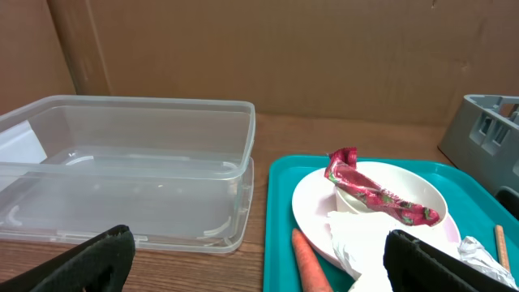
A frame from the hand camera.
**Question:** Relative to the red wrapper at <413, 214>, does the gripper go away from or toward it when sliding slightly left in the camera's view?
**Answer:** away from

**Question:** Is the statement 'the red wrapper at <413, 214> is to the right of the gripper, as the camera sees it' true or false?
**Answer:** true

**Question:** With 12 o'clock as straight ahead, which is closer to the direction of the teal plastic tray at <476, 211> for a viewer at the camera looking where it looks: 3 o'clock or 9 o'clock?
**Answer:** 3 o'clock

